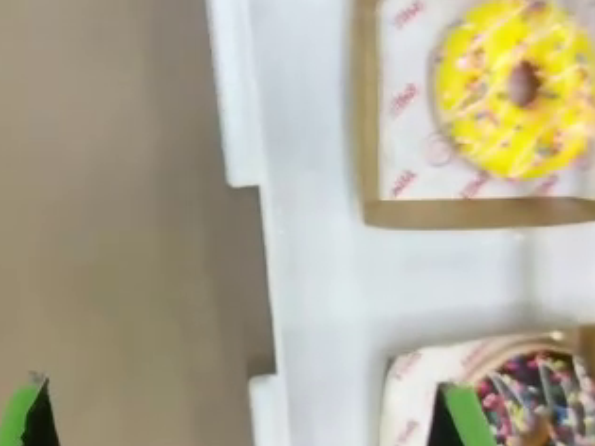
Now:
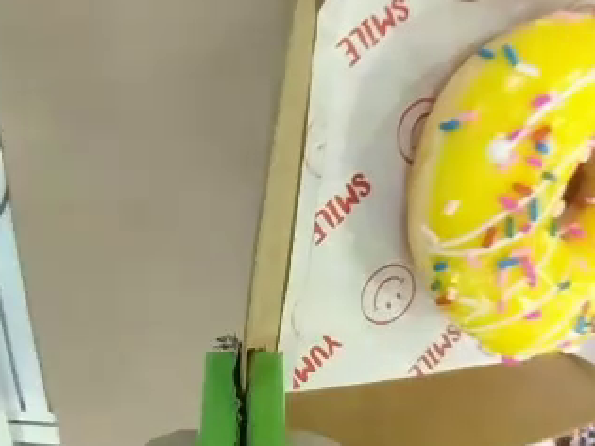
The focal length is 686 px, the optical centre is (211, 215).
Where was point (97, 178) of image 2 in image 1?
out of view
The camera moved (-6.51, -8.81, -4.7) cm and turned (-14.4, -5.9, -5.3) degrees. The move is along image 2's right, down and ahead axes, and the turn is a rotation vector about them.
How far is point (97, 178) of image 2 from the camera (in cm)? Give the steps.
Same point in image 1: out of view, so can't triangulate
Estimated depth: about 39.6 cm
